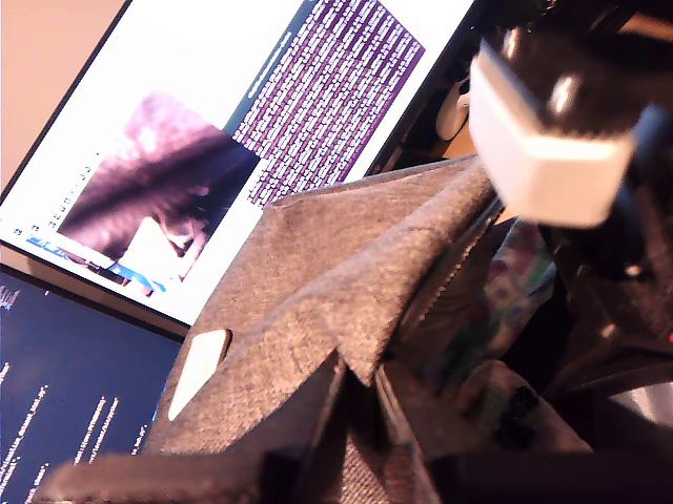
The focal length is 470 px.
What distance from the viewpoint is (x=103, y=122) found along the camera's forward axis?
466 mm

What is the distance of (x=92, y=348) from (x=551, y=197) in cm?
49.6

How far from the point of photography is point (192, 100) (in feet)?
1.623

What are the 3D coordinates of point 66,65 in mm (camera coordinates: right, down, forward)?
(-257, -178, 443)

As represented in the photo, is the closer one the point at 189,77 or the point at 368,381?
the point at 368,381

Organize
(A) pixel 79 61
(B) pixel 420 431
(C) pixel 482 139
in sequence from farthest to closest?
(A) pixel 79 61, (C) pixel 482 139, (B) pixel 420 431

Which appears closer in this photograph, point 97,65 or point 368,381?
point 368,381

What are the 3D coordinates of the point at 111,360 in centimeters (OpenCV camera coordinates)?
(-24.4, 10.8, 50.3)

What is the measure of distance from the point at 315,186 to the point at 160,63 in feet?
0.684

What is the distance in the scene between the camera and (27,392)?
0.449 metres

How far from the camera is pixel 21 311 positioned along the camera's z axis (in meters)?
0.463

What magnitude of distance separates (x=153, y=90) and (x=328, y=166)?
0.674 feet

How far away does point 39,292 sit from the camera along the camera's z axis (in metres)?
0.477

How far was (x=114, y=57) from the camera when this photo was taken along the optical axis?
0.454m

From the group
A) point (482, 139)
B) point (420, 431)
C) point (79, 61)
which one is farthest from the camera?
point (79, 61)

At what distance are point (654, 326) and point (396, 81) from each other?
0.485 meters

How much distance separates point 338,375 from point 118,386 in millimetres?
467

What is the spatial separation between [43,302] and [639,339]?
509 millimetres

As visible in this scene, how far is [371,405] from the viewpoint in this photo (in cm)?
10.7

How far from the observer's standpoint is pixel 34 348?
46.1 centimetres

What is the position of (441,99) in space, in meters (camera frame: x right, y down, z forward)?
(0.142, -0.232, 0.698)

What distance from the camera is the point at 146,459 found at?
5.8 centimetres

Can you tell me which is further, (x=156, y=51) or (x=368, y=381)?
(x=156, y=51)
